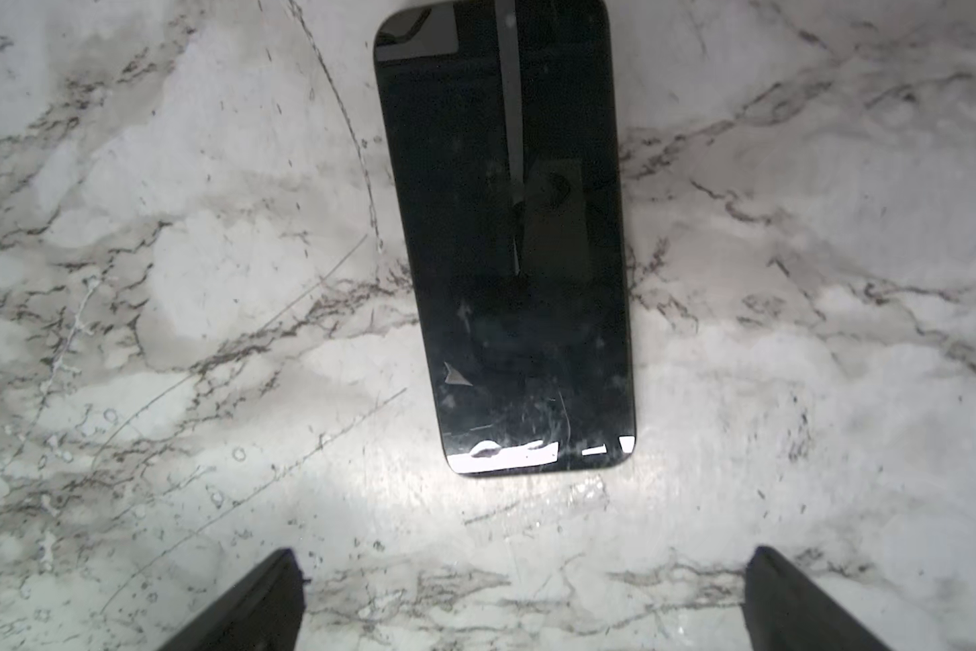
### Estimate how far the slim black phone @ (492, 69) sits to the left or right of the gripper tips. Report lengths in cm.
left by 0.6 centimeters

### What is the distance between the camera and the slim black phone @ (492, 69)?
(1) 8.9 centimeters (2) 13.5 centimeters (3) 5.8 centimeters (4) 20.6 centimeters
2

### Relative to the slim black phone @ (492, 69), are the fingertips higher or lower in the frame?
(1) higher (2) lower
2

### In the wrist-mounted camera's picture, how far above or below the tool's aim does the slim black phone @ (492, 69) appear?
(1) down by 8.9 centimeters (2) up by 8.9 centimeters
2

